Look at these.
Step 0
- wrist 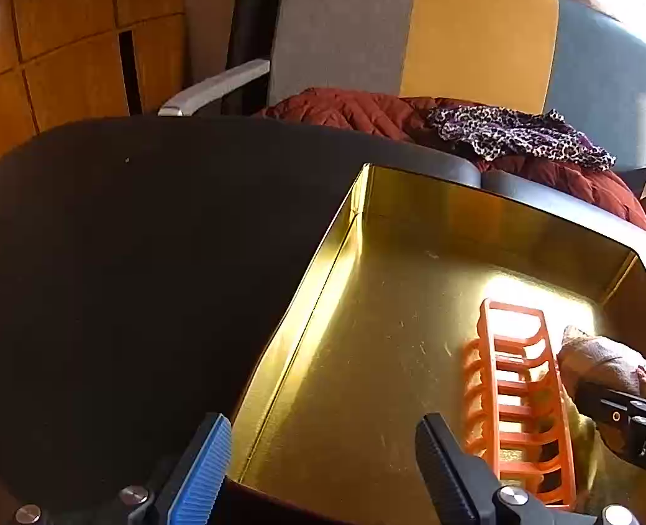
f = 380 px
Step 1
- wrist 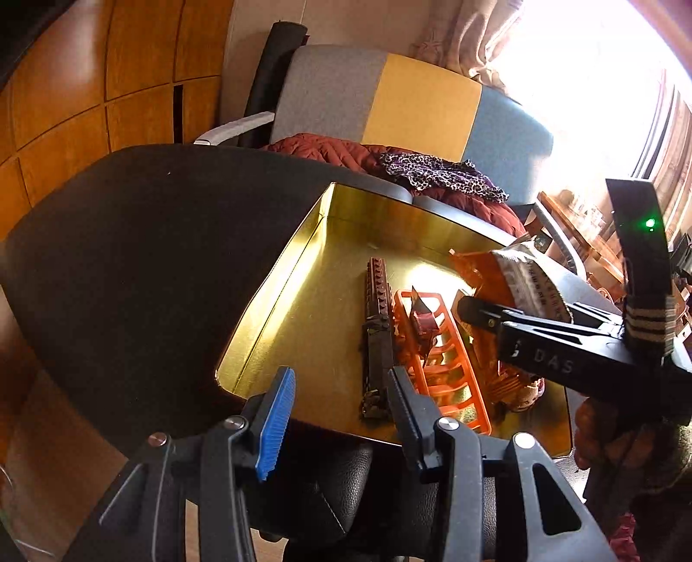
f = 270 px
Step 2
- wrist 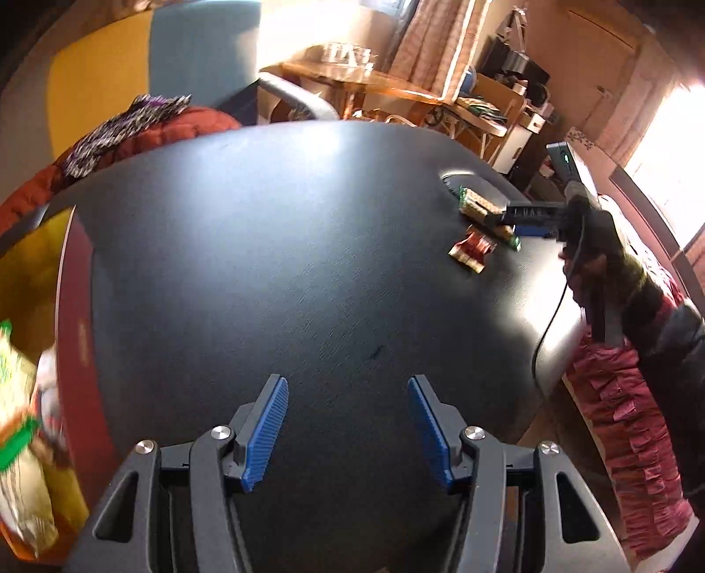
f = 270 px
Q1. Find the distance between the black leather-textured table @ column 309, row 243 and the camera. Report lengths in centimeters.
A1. Roughly 23.8 centimetres.

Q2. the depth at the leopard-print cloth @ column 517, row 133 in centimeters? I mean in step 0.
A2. It's roughly 65.0 centimetres from the lens.

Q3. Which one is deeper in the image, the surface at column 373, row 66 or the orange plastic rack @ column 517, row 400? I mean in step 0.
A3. It would be the surface at column 373, row 66.

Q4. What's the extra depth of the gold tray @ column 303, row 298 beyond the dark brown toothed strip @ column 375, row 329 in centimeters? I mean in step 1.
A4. My estimate is 3.9 centimetres.

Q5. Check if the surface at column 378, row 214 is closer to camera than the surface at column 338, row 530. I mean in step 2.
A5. nope

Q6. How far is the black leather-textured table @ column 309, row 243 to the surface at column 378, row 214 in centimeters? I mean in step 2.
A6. Around 9.4 centimetres.

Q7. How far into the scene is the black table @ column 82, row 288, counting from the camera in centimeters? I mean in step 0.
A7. About 28.1 centimetres from the camera.

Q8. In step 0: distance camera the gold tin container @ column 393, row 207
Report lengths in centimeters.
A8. Estimated at 33.4 centimetres.

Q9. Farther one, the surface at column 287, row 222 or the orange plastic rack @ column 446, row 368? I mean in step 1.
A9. That's the surface at column 287, row 222.

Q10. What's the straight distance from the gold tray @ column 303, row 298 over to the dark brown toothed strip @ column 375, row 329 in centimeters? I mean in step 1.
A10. ~7.6 centimetres

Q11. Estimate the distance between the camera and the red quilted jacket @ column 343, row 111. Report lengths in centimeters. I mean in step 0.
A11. It's about 77.0 centimetres away.

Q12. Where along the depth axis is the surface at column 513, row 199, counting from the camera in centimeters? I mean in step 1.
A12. The depth is 84.6 centimetres.

